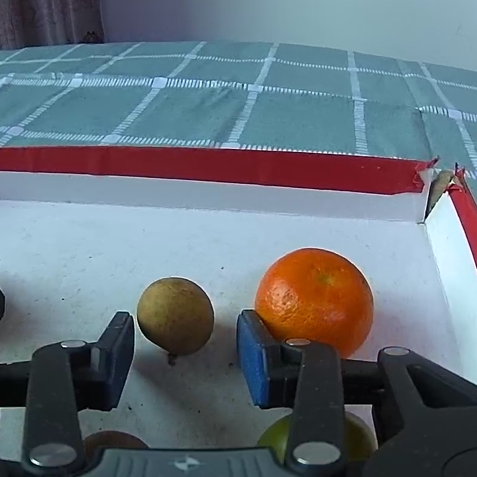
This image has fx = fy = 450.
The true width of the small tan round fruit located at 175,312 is 0.03 meters.
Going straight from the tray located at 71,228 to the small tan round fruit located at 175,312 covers 0.10 meters.
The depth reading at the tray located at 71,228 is 0.23 meters.
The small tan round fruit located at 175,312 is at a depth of 0.16 meters.
